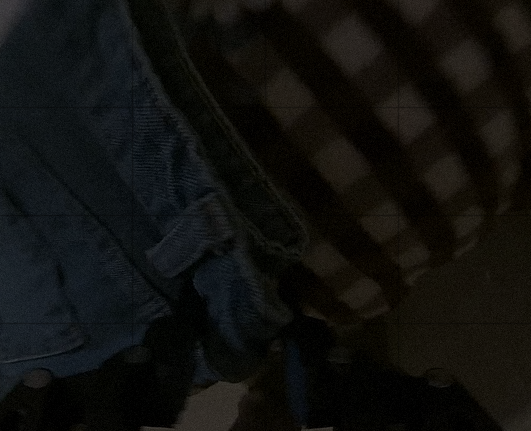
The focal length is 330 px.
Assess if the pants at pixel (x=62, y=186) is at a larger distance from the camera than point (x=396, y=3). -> Yes.
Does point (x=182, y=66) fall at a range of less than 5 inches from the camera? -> Yes.
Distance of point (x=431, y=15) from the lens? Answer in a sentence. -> It's roughly 3.7 inches from the lens.
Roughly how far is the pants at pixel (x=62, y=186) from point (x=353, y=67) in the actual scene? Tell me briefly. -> About 5.0 inches, straight-line.
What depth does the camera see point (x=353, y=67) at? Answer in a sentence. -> Its depth is about 4.2 inches.
